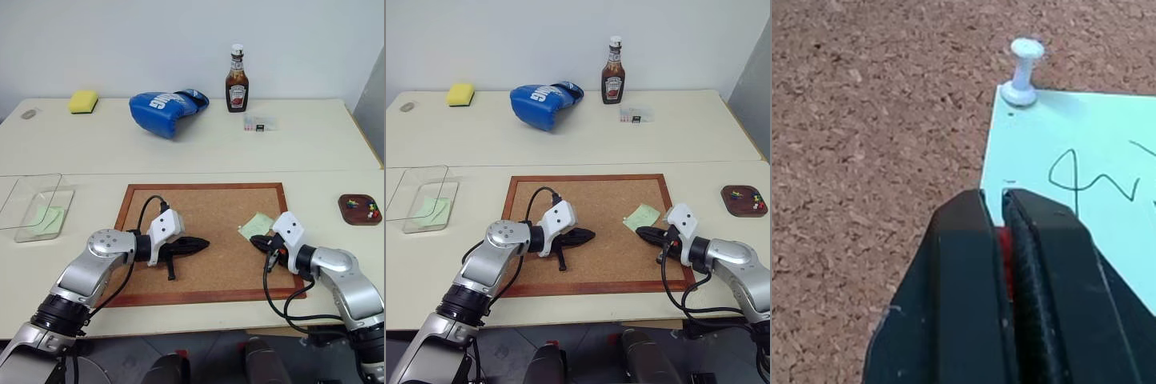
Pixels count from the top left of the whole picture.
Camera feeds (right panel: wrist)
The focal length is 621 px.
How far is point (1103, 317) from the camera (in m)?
0.07
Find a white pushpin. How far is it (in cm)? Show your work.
Location: (1024, 71)
Endpoints: (1017, 106), (1029, 38)
Apparent size = √((1029 - 1017)² + (106 - 38)²) = 69 px
True size ≈ 1.4 cm
Distance = focal length · true size / apparent size = 621 · 1.4 / 69 = 12.6 cm
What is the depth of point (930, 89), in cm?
13.5
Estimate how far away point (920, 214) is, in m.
0.12
